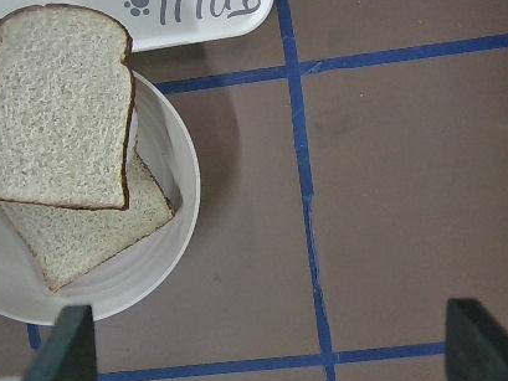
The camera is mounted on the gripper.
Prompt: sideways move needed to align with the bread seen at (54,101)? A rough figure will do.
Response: left by 5 inches

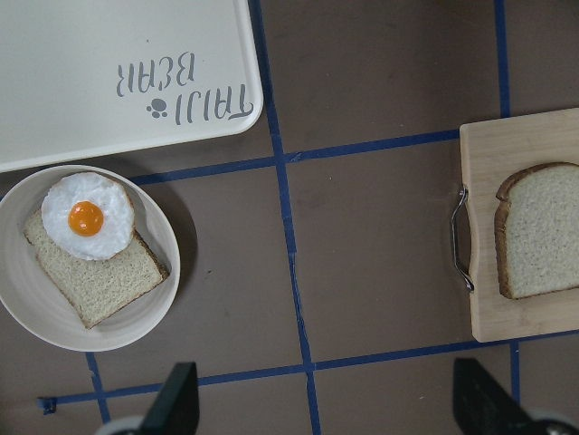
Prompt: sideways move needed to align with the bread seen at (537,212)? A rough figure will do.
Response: right by 9 inches

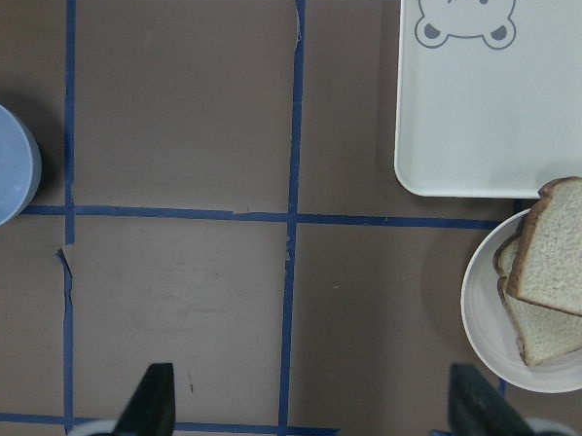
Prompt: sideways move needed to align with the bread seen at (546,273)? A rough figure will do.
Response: right by 10 inches

